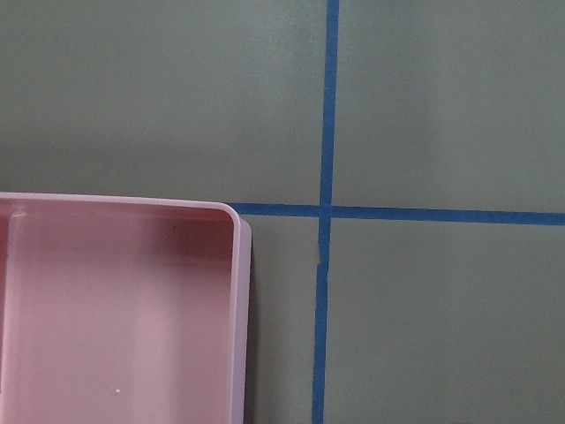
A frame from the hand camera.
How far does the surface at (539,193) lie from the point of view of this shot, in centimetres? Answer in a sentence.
The distance between the lens and the surface at (539,193) is 34.2 cm.
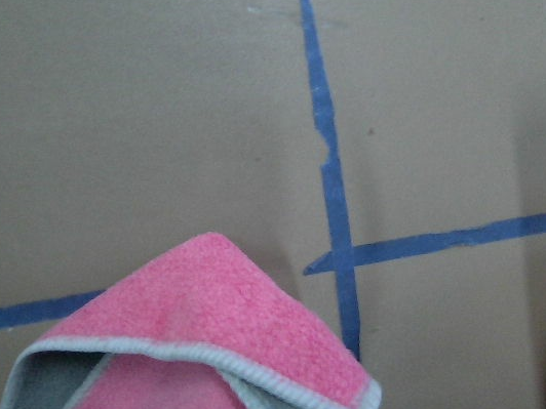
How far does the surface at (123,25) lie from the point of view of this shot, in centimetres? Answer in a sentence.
The distance between the lens and the surface at (123,25) is 21.0 cm.
